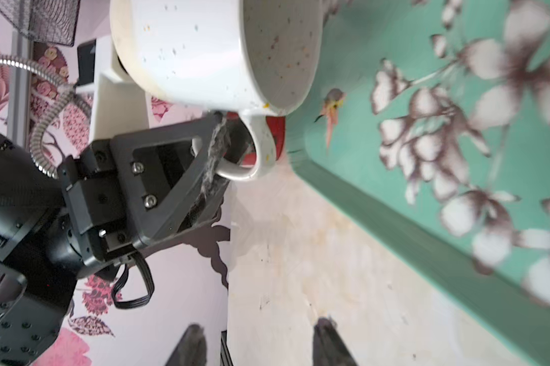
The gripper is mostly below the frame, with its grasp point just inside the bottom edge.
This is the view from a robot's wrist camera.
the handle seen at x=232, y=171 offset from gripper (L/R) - Left by 1.7 cm
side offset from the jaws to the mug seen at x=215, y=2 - Left by 2.0 cm
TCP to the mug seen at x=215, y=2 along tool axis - 9.3 cm
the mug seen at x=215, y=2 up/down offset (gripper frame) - Up by 7.6 cm
